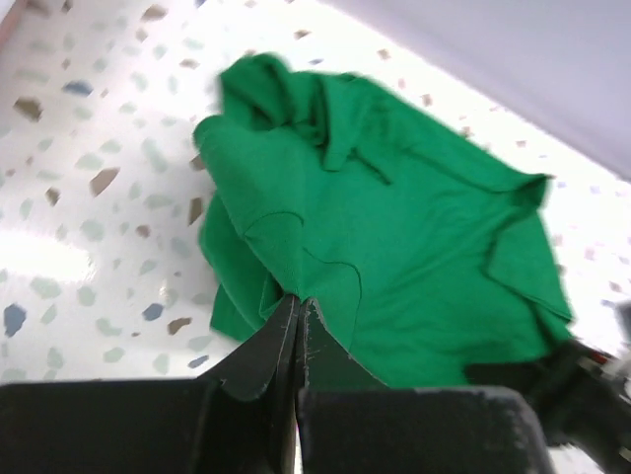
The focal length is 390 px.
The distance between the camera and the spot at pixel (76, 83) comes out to 30.9 cm.
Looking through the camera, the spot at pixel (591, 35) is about 45.4 cm away.
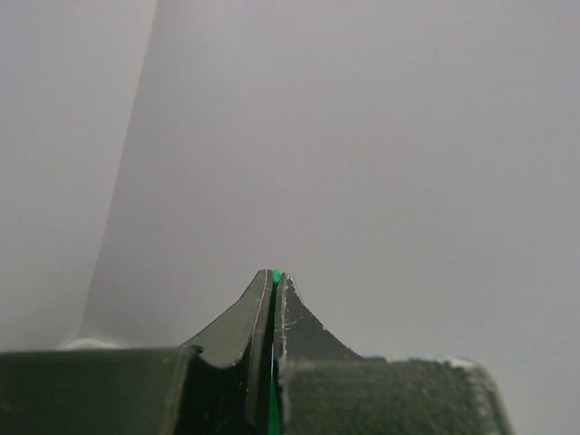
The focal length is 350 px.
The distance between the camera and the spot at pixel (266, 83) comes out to 56.9 cm.
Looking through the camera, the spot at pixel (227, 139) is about 60.2 cm away.
